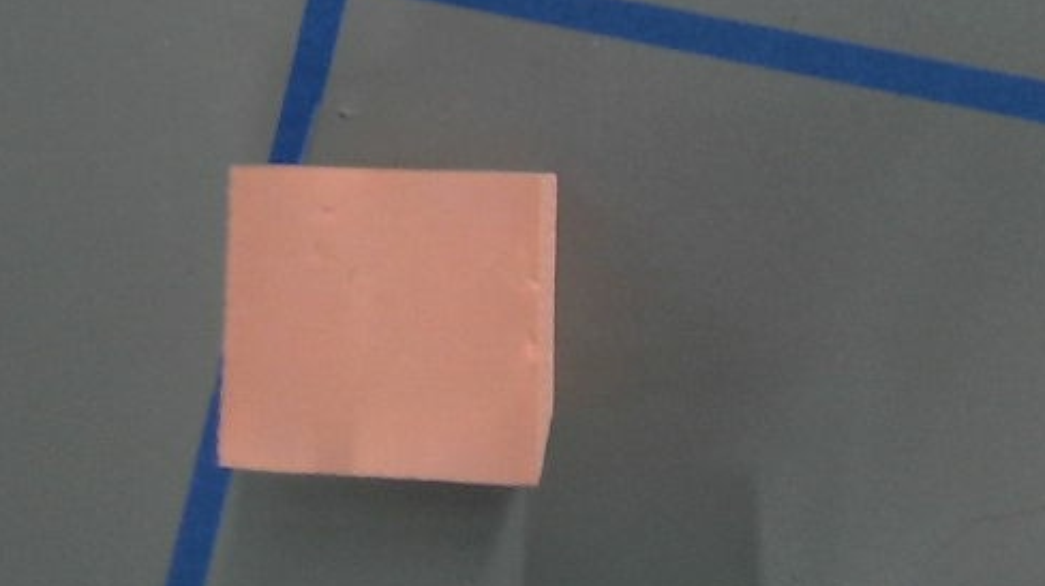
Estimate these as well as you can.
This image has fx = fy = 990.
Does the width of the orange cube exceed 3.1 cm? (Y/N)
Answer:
Y.
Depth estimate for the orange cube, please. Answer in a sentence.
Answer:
It's 19.3 cm away.
